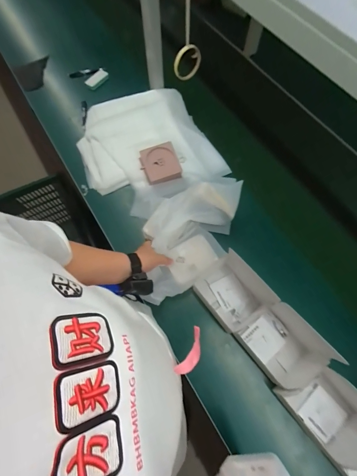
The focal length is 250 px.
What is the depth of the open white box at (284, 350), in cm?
57.4
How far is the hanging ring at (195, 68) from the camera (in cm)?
68.9
